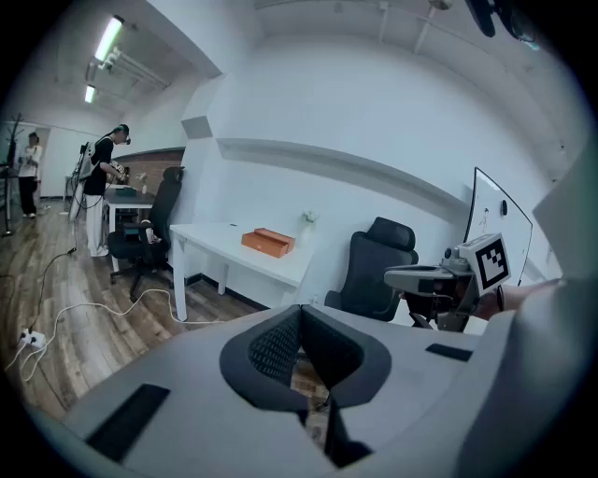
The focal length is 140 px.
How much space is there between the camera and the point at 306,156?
1.13 m

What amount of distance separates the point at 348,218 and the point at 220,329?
116.5cm

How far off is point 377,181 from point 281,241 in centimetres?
91.2

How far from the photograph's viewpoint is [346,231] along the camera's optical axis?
1.14m

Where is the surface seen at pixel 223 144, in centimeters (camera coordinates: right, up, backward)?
(-80.6, 100.6, -122.5)

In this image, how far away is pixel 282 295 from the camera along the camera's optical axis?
52.55 inches

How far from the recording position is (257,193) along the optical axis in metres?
1.26

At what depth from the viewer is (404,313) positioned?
110.5 cm

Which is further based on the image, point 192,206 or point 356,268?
point 192,206

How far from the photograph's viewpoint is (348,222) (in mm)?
1123

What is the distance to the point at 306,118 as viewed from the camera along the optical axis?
36.56 inches

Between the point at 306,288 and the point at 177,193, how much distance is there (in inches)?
61.45

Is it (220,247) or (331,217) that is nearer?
(220,247)

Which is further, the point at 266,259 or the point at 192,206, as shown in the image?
the point at 192,206

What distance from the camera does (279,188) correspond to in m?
1.21

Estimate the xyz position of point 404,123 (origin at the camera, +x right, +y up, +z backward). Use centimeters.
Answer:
(82.4, 91.4, -77.6)

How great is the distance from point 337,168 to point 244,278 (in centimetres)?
139.8
